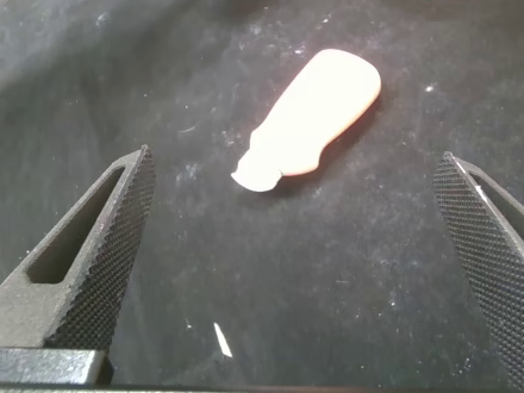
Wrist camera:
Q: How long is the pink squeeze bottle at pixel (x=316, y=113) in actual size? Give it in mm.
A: Lengthwise, the pink squeeze bottle at pixel (x=316, y=113) comes in at around 119 millimeters.
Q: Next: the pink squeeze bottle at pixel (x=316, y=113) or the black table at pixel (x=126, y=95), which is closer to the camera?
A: Comparing how far the pink squeeze bottle at pixel (x=316, y=113) and the black table at pixel (x=126, y=95) are from the camera, the nearer is the pink squeeze bottle.
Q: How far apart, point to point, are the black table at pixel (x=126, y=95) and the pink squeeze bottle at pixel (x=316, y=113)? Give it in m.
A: The estimated distance from the pink squeeze bottle at pixel (x=316, y=113) to the black table at pixel (x=126, y=95) is 0.214 meters.
